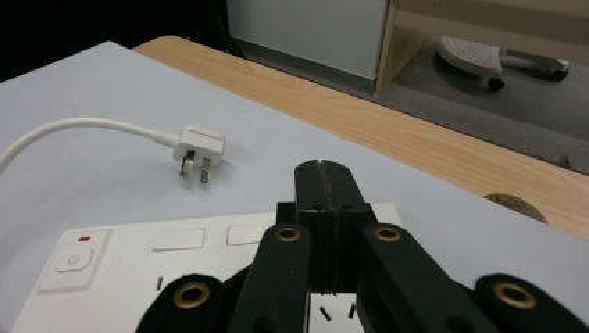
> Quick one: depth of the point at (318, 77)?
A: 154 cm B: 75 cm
A
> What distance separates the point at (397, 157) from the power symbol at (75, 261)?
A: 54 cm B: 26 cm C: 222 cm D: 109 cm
B
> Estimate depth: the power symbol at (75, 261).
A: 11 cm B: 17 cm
B
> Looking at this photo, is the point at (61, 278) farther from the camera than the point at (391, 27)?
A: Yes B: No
B
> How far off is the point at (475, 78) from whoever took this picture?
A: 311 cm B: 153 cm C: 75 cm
B
